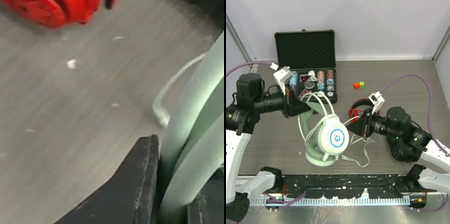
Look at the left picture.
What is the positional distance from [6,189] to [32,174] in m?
0.027

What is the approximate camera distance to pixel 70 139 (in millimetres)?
512

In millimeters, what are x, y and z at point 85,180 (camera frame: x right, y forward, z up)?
(-24, 510, -67)

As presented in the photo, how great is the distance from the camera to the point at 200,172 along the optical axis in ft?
0.317

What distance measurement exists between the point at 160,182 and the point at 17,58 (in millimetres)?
417

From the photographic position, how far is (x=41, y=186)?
49.2cm

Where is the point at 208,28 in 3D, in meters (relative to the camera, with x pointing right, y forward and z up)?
(0.122, 0.615, 0.105)

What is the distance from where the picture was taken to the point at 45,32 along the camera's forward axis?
1.722 feet

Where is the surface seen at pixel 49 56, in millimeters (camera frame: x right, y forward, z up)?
(-62, 521, 57)

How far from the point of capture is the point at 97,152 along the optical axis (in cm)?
52.1

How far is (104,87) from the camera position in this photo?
1.771 ft

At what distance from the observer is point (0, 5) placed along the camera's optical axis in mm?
512

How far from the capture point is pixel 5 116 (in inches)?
19.32

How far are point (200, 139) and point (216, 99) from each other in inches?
0.64

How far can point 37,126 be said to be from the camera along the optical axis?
50.2 centimetres
